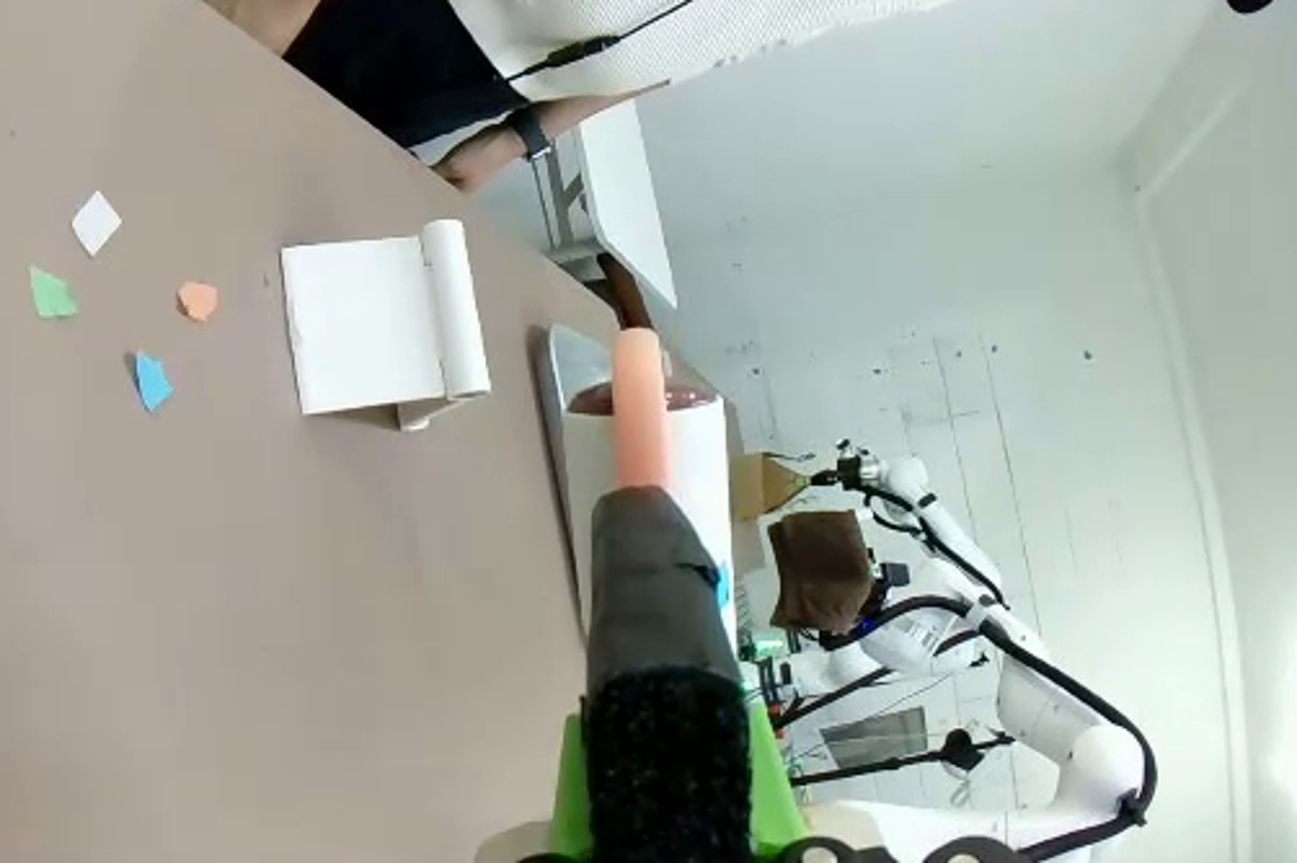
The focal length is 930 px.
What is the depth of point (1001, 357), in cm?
402.0
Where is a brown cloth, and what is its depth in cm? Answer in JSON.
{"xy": [822, 559], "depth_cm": 115.1}
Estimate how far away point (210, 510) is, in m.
0.413
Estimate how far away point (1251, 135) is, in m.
2.450
